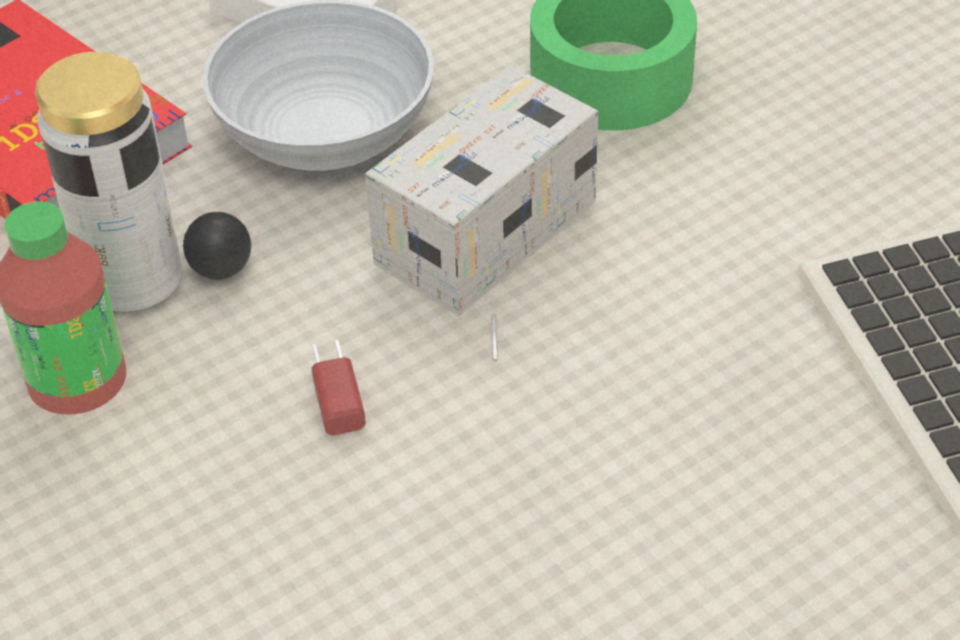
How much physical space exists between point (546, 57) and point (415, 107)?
0.097m

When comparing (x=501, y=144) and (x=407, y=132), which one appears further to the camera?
(x=407, y=132)

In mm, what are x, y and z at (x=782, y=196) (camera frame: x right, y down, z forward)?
(184, -75, 1118)

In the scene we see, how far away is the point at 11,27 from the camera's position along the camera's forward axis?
121.0 cm

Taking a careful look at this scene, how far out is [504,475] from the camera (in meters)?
0.973

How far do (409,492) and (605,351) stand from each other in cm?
14.6

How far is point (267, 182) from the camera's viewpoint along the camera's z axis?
113.9 centimetres

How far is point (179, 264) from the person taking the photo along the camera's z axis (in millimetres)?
1068

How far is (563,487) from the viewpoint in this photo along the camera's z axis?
967 mm

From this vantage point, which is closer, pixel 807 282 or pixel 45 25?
pixel 807 282

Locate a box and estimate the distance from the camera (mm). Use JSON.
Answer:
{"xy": [482, 188], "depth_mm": 1021}

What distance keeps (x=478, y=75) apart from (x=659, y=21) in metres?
0.123

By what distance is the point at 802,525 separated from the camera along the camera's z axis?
3.102 feet

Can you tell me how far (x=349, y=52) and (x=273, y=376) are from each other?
0.266 m

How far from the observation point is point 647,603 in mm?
915

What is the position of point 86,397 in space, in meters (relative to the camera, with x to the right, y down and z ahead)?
(-0.215, 0.042, 1.004)

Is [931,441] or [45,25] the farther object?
[45,25]

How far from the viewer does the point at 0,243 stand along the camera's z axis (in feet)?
3.632
